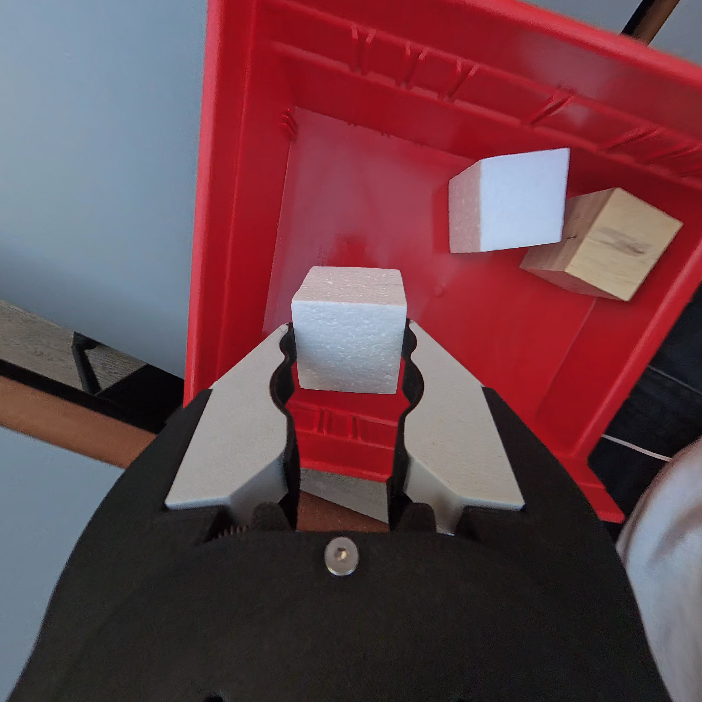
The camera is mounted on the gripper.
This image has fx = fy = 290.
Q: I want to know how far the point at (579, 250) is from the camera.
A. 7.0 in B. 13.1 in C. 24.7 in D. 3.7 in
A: A
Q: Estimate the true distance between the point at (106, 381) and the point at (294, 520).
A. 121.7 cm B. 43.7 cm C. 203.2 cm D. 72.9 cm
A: A
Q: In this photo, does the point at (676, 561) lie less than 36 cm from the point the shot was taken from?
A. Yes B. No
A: A
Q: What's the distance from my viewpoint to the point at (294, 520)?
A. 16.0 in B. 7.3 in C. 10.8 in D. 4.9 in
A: B
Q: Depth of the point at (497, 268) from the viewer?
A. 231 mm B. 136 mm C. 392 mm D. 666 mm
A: A
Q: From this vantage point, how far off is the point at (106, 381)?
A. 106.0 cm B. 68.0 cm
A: A
